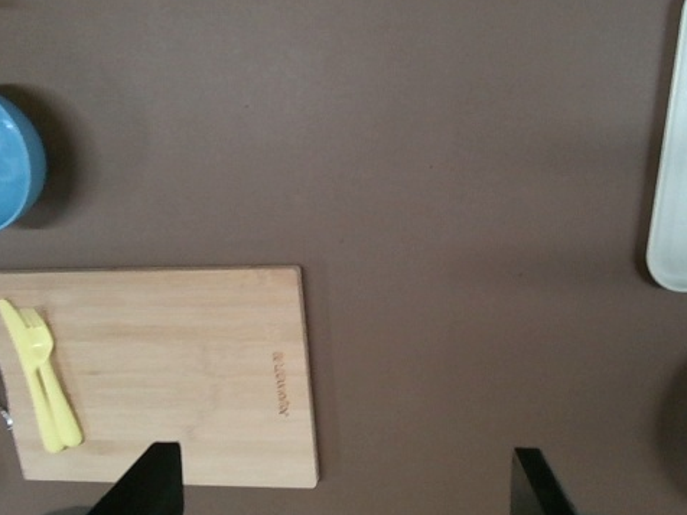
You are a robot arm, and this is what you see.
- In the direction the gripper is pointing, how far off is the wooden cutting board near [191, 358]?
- 15.3 inches.
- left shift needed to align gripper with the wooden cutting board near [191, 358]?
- yep
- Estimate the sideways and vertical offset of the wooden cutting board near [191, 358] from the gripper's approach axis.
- Left 7.1 inches; down 2.5 inches.
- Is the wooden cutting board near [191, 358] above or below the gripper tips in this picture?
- Above.
